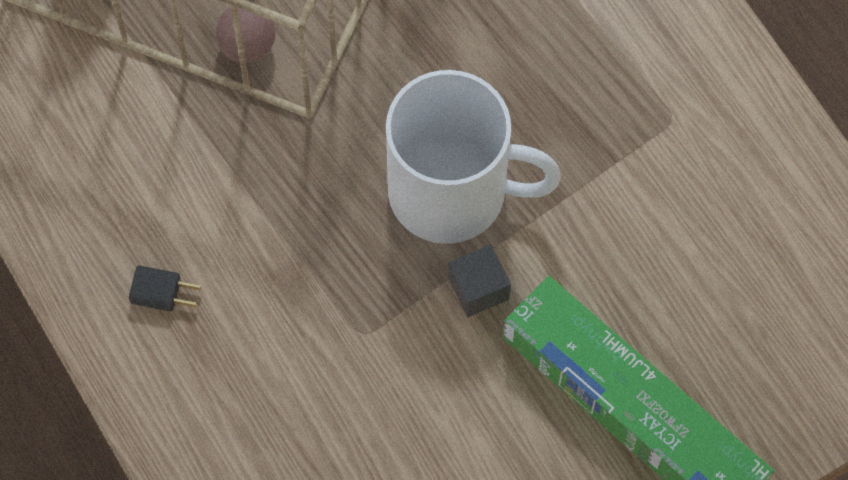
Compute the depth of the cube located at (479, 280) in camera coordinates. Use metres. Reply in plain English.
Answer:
Along the camera's viewing axis, the cube located at (479, 280) is 1.56m out.
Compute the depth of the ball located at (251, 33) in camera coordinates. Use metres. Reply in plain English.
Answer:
Along the camera's viewing axis, the ball located at (251, 33) is 1.61m out.
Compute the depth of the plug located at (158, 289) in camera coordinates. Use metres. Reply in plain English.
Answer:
Along the camera's viewing axis, the plug located at (158, 289) is 1.57m out.
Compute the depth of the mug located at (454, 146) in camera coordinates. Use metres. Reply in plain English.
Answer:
Along the camera's viewing axis, the mug located at (454, 146) is 1.62m out.
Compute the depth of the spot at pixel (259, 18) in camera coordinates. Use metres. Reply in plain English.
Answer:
Along the camera's viewing axis, the spot at pixel (259, 18) is 1.62m out.
